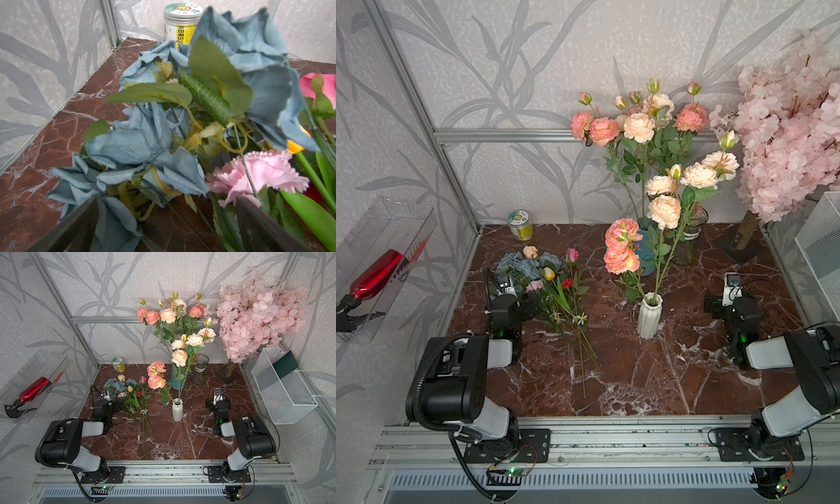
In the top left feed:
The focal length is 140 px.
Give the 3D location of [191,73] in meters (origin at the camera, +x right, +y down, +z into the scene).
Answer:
(0.014, -0.028, 0.080)

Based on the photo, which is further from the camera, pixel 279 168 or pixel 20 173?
pixel 20 173

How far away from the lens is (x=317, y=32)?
0.324 meters

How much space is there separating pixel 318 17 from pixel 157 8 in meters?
0.362

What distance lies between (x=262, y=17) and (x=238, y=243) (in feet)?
0.440

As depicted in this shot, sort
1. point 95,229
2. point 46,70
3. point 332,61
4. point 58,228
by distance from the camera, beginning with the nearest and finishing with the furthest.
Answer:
point 58,228
point 95,229
point 46,70
point 332,61

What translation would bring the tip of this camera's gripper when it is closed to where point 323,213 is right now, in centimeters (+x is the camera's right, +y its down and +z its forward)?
(11.0, 0.7, 0.4)

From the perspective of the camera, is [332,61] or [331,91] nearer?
[331,91]

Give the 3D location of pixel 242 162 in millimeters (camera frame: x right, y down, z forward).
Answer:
(52, 23, 98)

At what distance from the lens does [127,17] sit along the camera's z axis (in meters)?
0.386

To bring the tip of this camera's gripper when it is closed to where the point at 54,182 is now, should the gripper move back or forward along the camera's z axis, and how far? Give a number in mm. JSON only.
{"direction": "forward", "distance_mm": 70}

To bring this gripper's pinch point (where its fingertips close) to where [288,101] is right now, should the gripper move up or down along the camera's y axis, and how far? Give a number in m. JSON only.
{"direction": "up", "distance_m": 0.061}

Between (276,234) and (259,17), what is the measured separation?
0.094 meters

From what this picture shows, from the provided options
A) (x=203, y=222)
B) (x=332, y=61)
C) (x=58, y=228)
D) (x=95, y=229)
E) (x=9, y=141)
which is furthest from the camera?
(x=332, y=61)

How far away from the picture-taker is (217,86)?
75 millimetres

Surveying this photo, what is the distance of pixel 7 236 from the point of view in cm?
13.5

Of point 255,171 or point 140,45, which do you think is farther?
point 140,45

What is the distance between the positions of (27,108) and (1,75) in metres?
0.057

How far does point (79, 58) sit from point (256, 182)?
40.6 cm

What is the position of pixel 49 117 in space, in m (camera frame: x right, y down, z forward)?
(-0.242, -0.016, 0.285)

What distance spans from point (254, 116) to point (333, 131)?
247 mm

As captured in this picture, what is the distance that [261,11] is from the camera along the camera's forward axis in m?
0.067

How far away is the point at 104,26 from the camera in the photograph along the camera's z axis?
1.266ft

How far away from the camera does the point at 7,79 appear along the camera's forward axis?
0.695ft

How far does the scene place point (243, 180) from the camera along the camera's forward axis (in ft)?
0.319

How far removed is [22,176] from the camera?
16.8 cm

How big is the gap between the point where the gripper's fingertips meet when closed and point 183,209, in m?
0.064
